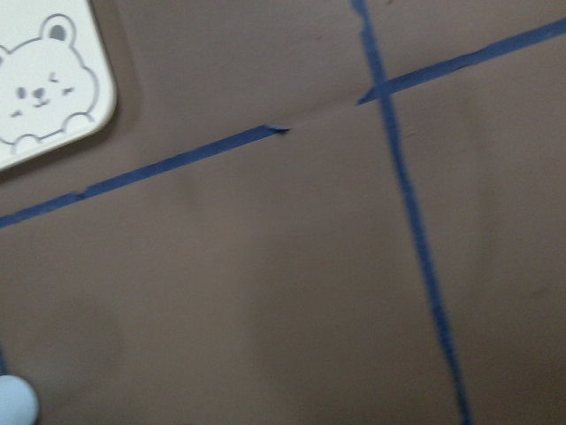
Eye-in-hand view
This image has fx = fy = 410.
the point at (48, 135) to the point at (381, 307) dist (centimetres): 31
sensor-to-point at (248, 177) distance (centimetres): 32
the point at (317, 61) to the point at (279, 45) dist (centimetres): 3
the point at (48, 135) depth (from camera) (centimetres): 35
dist the point at (416, 110) to the point at (202, 229) (centimetres): 19
